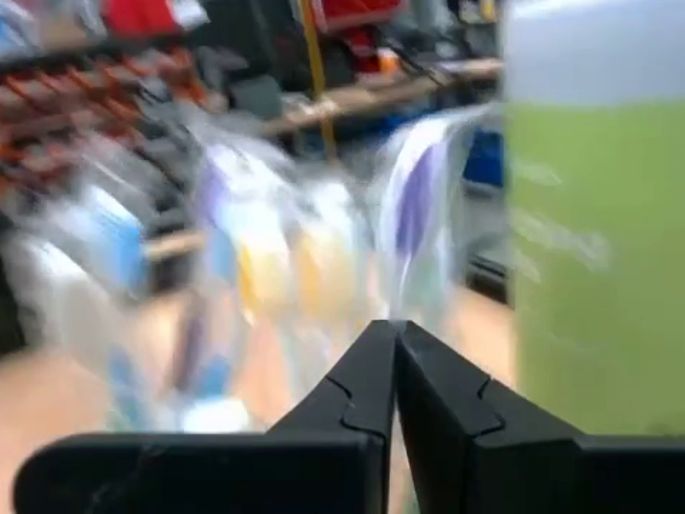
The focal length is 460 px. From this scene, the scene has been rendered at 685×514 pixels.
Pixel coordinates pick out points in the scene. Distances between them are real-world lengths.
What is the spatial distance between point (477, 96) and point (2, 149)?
8.554ft

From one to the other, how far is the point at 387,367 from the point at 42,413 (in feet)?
1.23

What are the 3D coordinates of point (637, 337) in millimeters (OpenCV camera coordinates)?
(101, 28, 156)

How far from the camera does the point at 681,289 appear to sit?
14.3 cm

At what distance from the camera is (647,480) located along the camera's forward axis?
0.04 metres

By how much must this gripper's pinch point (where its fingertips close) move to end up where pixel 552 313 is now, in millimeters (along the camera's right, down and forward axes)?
(70, 3, 69)

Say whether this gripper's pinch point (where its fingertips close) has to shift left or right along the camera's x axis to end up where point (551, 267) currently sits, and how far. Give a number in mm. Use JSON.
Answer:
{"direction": "right", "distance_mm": 66}

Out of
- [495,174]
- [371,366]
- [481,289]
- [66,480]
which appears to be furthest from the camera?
[495,174]

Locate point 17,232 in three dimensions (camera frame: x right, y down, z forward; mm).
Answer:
(-309, -24, 437)

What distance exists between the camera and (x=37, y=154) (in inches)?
69.68

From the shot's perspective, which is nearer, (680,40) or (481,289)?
(680,40)

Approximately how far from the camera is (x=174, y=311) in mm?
455

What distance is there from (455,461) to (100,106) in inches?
82.13

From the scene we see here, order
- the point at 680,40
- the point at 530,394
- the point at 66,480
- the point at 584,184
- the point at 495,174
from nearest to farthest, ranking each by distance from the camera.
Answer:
the point at 66,480 → the point at 680,40 → the point at 584,184 → the point at 530,394 → the point at 495,174

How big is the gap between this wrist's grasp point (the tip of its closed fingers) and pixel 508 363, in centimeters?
22.9

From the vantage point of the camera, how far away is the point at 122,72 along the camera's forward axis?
1.80 metres

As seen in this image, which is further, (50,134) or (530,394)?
(50,134)

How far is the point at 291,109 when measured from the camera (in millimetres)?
2176

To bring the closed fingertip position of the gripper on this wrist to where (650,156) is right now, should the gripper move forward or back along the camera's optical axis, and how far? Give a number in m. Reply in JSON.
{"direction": "forward", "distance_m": 0.020}

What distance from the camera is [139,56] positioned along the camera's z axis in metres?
1.82

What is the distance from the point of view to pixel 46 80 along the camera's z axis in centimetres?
170.1

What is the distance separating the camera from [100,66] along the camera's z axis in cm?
176.7

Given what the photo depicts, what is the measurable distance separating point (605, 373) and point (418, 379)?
0.12 m

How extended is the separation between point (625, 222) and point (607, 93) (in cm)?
3.9

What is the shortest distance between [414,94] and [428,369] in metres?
2.47

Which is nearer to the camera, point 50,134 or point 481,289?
point 481,289

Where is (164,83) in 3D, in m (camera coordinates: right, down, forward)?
(-0.724, -0.706, 1.880)
